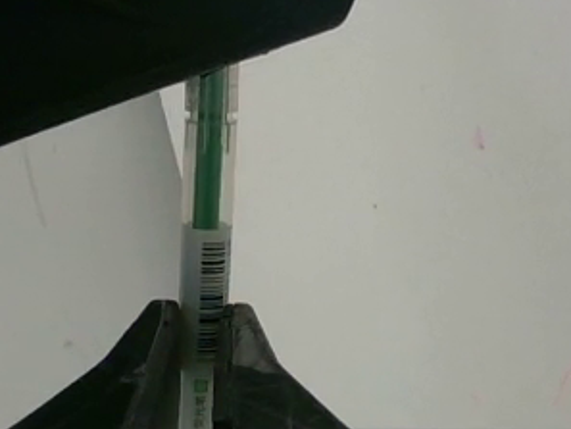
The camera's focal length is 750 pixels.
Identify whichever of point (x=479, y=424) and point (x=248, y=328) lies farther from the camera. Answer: point (x=479, y=424)
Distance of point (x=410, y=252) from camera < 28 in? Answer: Yes.
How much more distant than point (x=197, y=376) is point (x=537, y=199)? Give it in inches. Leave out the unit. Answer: 4.9
